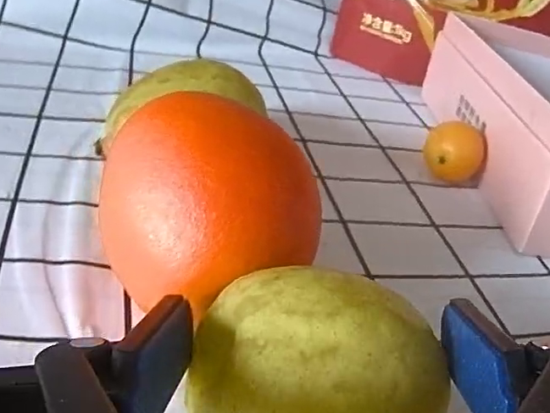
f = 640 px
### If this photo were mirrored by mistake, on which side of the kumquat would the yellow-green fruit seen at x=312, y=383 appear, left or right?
Right.

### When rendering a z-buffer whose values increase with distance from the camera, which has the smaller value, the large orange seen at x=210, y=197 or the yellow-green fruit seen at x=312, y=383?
The yellow-green fruit.

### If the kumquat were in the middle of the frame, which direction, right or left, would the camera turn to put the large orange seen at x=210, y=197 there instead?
Left.

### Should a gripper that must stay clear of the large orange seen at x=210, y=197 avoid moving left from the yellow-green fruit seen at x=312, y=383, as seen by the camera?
Yes.

